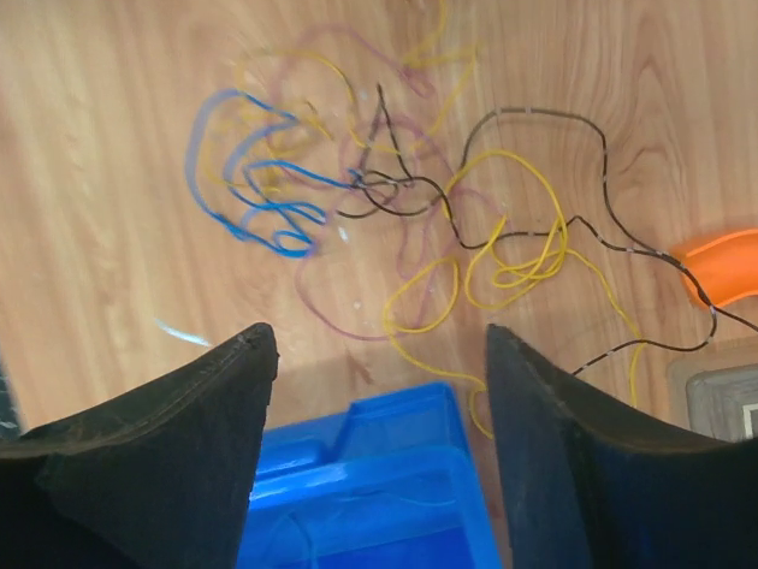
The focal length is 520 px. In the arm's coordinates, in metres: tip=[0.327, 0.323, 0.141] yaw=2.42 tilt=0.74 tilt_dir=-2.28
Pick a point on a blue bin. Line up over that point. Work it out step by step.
Blue bin: pixel (320, 527)
Going straight down, the gripper lands at: (390, 280)
Offset right in the picture ~ -0.042 m
Offset up in the picture ~ -0.143 m
Picture right, in the arm's axes = (cos(yaw), sin(yaw)) = (cos(2.42), sin(2.42)) = (-0.751, 0.661)
Picture up, in the arm's axes = (-sin(yaw), cos(yaw)) = (-0.661, -0.751)
Move = offset right * picture right + offset up * picture up = -0.042 * (-0.751, 0.661) + (-0.143) * (-0.661, -0.751) = (0.126, 0.080) m
Target = tip + move = (0.327, 0.323) + (0.126, 0.080) = (0.453, 0.403) m
Length of the move = sqrt(0.126**2 + 0.080**2) = 0.149 m
Lined up before moving (within 0.02 m)? 0.149 >= 0.02, so no
